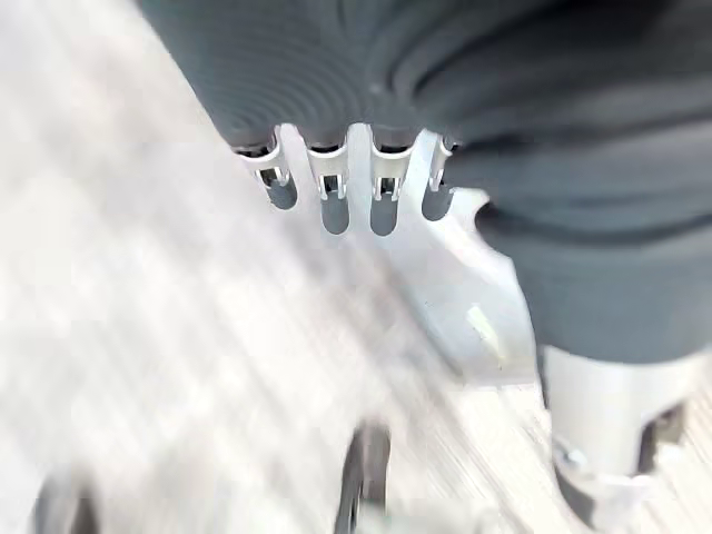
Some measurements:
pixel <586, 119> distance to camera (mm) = 42
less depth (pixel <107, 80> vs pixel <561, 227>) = pixel <561, 227>
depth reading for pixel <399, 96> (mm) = 59
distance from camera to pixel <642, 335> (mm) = 60
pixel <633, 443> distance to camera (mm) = 73
